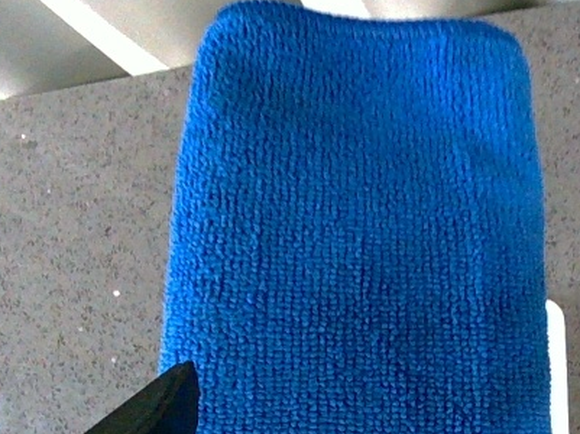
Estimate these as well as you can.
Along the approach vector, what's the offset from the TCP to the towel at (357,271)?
4.0 cm.

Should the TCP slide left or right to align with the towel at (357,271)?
Left.

